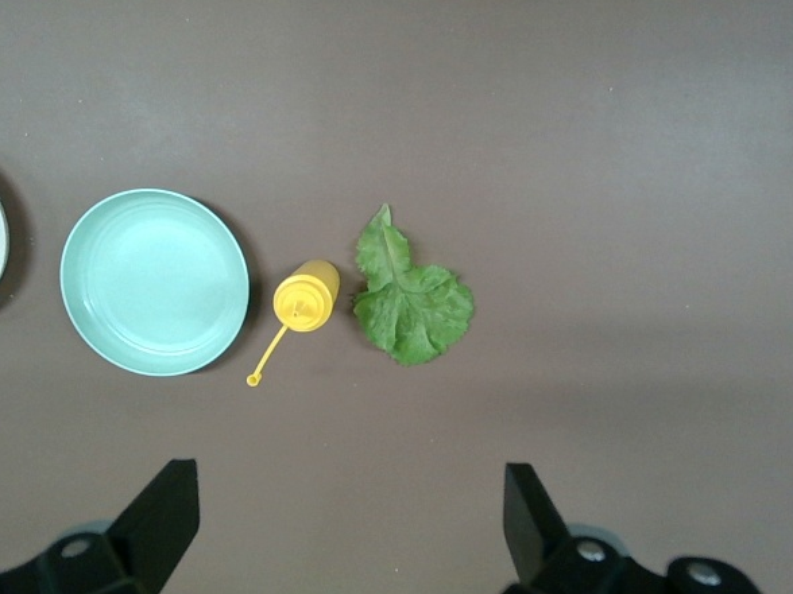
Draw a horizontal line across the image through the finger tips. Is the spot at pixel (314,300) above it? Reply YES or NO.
YES.
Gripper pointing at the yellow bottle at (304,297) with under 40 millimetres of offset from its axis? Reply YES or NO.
NO.
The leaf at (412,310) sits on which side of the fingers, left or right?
Right.
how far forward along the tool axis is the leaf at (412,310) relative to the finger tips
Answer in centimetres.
39.1 centimetres.
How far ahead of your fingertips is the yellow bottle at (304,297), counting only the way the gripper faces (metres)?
0.251 metres.
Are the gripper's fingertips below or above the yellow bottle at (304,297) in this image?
Below.
